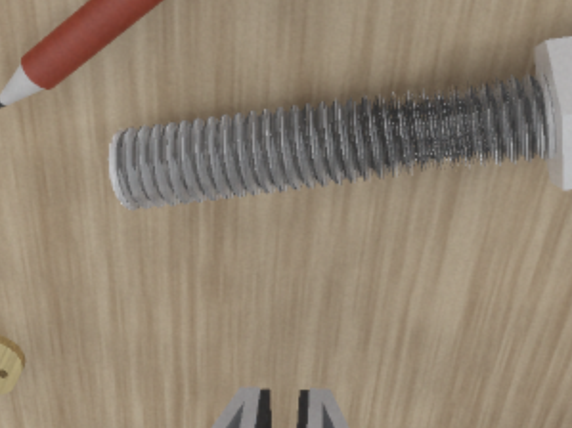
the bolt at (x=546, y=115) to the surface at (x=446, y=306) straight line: 8 centimetres
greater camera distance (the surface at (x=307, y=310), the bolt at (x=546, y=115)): the surface at (x=307, y=310)
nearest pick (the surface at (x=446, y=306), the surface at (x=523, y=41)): the surface at (x=523, y=41)
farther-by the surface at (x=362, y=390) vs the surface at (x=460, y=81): 7 centimetres
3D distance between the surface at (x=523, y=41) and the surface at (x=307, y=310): 10 centimetres
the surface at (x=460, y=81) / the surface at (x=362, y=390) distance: 11 centimetres
